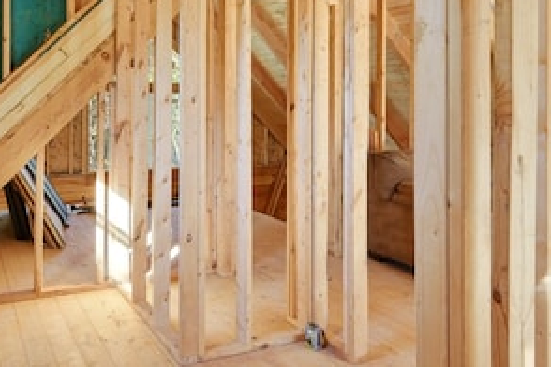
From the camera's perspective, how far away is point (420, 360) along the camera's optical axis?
1301 mm

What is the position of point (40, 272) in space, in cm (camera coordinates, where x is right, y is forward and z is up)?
(-160, 384, -60)

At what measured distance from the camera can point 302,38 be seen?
307cm

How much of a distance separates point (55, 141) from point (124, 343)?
14.9 ft

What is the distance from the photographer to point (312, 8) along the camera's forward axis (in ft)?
9.86

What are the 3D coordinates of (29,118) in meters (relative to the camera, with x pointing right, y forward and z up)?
(-1.66, 3.71, 0.43)

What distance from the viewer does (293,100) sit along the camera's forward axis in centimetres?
318

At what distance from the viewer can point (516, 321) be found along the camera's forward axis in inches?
49.0

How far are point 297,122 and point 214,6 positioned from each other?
2.70 metres

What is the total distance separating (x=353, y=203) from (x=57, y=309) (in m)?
2.07

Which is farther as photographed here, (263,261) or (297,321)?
(263,261)

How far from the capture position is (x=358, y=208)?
2.99 metres

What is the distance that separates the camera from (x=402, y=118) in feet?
23.9

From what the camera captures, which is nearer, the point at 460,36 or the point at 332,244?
the point at 460,36

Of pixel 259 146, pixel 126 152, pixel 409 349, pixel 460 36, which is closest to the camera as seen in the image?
pixel 460 36

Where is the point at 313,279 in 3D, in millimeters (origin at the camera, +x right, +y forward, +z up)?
(195, 3270, -520)

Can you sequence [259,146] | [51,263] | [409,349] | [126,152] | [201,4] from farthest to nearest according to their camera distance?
1. [259,146]
2. [51,263]
3. [126,152]
4. [409,349]
5. [201,4]

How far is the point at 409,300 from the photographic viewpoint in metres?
4.13

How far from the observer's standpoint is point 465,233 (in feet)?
3.89

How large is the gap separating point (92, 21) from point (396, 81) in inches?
156

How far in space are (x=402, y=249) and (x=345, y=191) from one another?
81.1 inches

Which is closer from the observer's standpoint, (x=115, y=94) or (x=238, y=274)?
(x=238, y=274)

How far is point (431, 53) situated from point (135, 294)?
3042 mm
